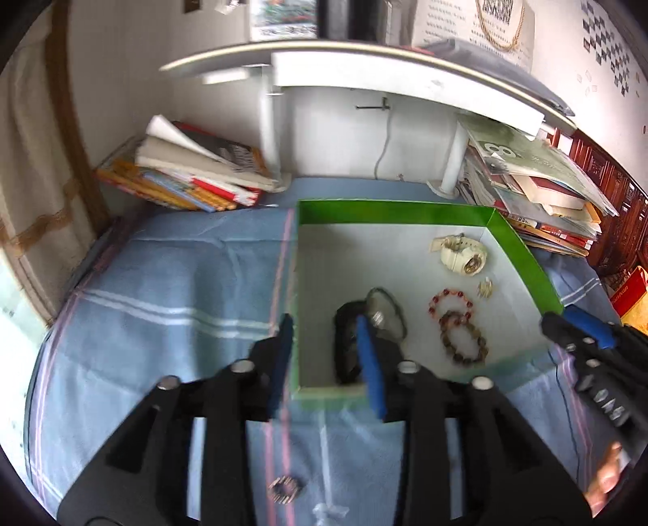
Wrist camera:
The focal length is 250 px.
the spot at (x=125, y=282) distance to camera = 26.5 cm.
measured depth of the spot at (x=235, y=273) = 28.7 cm.
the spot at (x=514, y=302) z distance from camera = 25.0 cm.
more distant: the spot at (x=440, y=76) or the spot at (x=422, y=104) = The spot at (x=422, y=104).
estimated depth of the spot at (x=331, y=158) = 48.1 cm.
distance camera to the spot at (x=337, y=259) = 30.1 cm.
